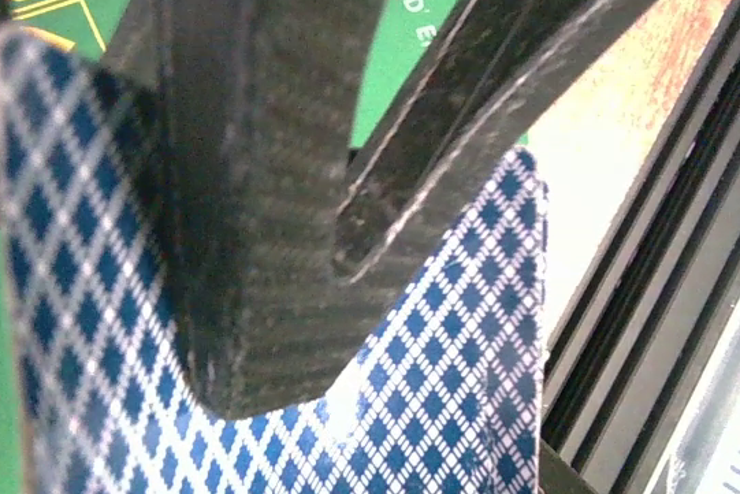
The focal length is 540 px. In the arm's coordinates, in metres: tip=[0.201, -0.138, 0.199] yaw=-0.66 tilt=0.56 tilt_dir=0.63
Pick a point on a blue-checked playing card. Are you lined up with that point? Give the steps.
Blue-checked playing card: pixel (408, 468)
Where the gripper would land: (382, 439)
Gap right in the image: about -0.003 m
Gap up in the image: about 0.005 m (as if seen from straight overhead; perspective puts the point's pixel below the landing spot)
Image right, in the arm's axes = (cos(yaw), sin(yaw)) = (cos(-0.66), sin(-0.66)) = (0.790, -0.613)
Image up, in the arm's axes = (-sin(yaw), cos(yaw)) = (0.613, 0.790)
Move = gap right * image right + gap up * image up = -0.003 * (0.790, -0.613) + 0.005 * (0.613, 0.790) = (0.001, 0.006) m
Target = tip + move = (0.201, -0.138) + (0.001, 0.006) = (0.202, -0.132) m
Length of the move = sqrt(0.001^2 + 0.006^2) = 0.006 m
Lined up (within 0.02 m)? 0.006 < 0.02, so yes
